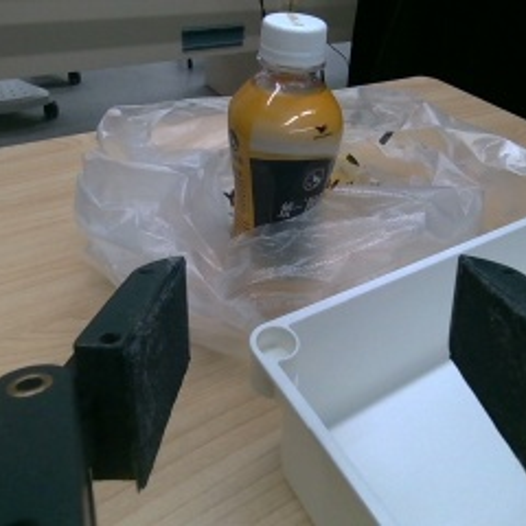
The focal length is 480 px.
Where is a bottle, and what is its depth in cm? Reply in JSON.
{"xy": [283, 132], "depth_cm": 22.0}
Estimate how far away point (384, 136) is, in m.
0.38
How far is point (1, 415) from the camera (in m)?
0.06
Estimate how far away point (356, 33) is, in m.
1.45
